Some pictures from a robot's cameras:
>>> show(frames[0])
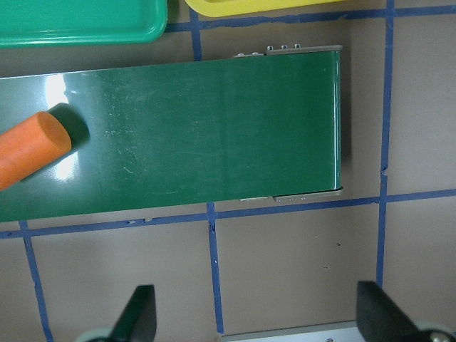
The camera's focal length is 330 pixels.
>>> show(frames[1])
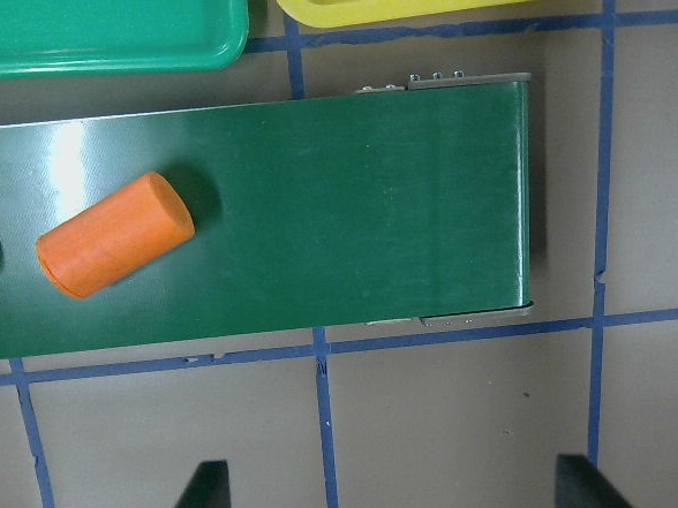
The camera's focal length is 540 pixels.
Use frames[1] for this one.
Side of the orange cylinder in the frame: left.
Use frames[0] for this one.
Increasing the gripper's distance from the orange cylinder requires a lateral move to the right.
